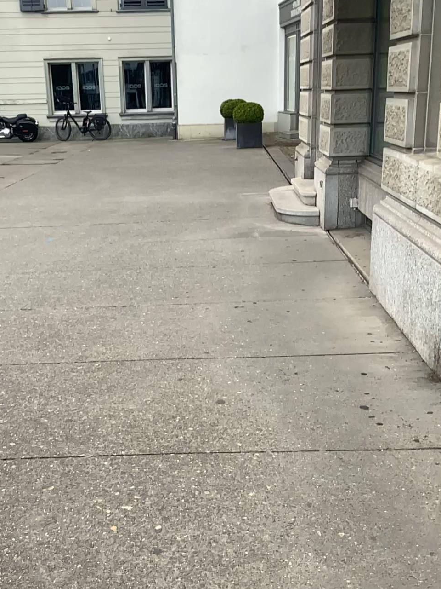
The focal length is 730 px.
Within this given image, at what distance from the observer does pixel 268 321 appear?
490cm

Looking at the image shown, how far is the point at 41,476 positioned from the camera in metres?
2.95

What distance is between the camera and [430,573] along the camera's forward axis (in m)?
2.33

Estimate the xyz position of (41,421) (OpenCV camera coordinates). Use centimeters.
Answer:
(-85, 61, 345)

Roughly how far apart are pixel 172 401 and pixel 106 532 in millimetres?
1130

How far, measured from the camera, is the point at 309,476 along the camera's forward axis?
2926 millimetres

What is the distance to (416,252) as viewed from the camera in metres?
4.12

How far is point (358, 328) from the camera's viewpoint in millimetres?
4740

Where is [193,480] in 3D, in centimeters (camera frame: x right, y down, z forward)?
(-11, 74, 290)

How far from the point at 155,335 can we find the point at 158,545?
224cm

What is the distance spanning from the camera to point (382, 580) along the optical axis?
2.30 metres

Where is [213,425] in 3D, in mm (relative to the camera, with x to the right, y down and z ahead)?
(-32, 603, 3376)

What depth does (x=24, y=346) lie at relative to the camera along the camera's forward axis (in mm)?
4443

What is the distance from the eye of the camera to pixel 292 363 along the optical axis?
413cm
